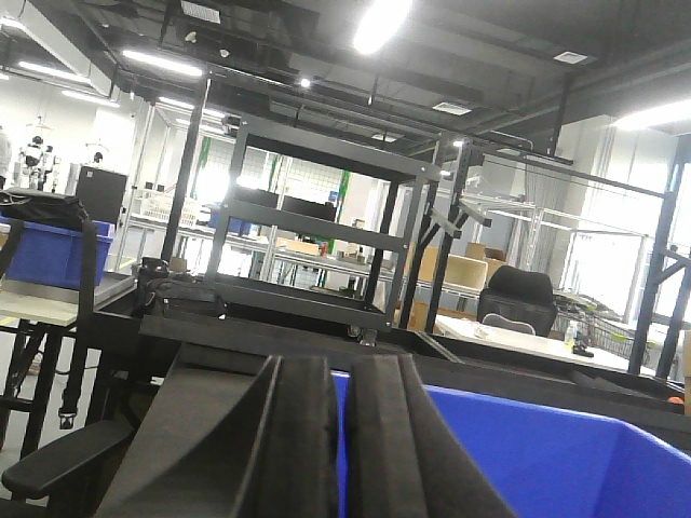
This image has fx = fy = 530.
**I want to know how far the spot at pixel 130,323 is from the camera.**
approx. 143 cm

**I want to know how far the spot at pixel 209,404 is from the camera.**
approx. 91 cm

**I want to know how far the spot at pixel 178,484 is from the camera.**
approx. 7 cm

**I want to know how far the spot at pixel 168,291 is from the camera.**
approx. 152 cm

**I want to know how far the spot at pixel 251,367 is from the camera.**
approx. 109 cm

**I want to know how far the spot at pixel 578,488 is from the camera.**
approx. 67 cm

